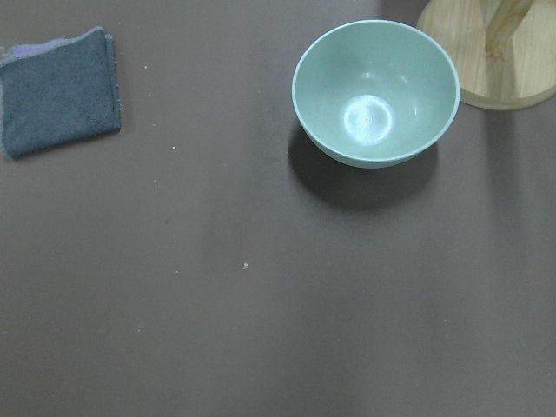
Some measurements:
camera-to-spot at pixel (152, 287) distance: 355 mm
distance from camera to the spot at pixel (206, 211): 370 mm
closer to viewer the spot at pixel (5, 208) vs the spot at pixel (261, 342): The spot at pixel (261, 342)
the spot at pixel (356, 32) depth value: 351 mm
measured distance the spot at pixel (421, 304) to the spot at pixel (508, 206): 114 mm
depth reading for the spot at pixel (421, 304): 328 mm
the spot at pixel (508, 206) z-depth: 344 mm
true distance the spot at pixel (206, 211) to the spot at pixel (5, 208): 202 mm
